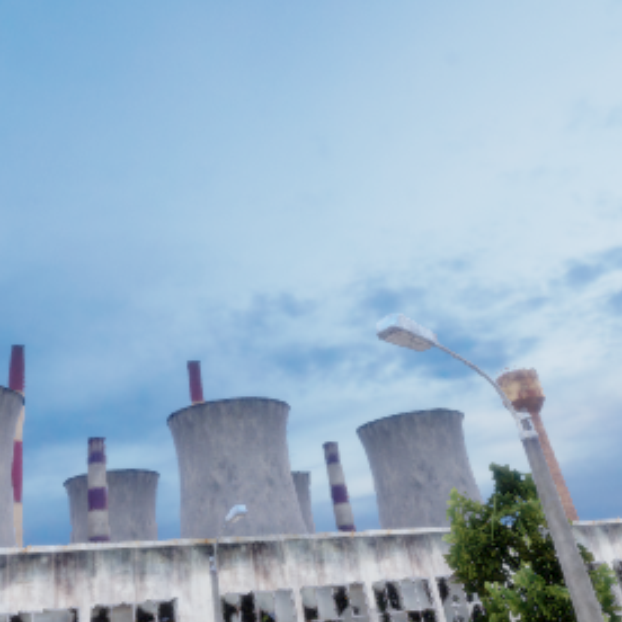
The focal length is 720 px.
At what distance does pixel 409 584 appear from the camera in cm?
5879

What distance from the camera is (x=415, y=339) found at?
11.5 meters

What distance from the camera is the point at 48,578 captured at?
28.4 meters

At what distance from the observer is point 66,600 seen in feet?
93.8

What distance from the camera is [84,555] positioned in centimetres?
2955

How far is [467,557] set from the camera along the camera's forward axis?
1921 centimetres

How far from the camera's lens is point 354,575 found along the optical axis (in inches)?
1463

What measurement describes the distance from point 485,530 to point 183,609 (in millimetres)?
16558

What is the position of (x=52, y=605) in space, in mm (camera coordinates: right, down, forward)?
(-10004, 10616, 28223)

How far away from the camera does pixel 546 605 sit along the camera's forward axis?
18317mm

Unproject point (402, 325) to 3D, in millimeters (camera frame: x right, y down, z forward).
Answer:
(1199, 65, 11289)

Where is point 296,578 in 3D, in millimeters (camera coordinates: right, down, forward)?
(-1230, 11272, 35177)

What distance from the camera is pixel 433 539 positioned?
134ft
